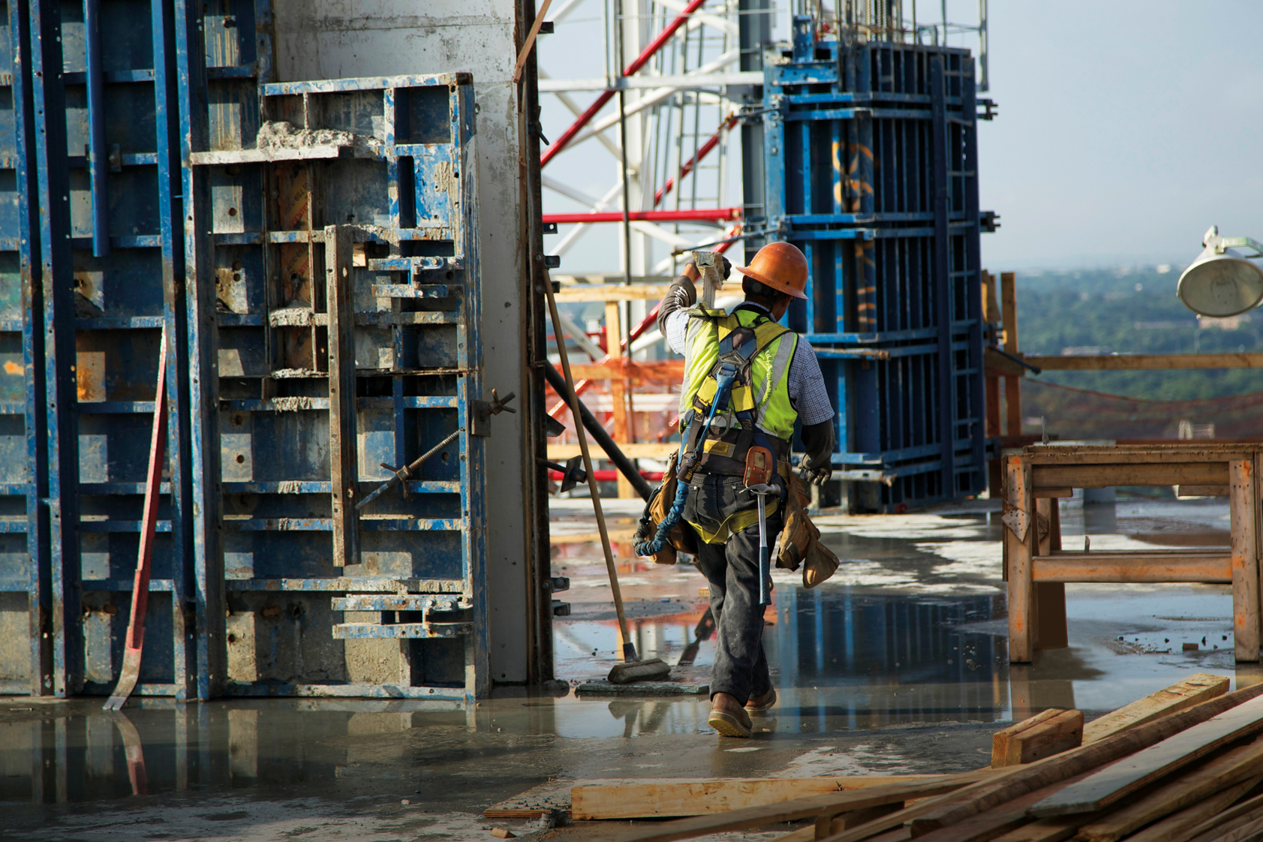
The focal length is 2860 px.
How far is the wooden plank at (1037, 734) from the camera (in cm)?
1018.0
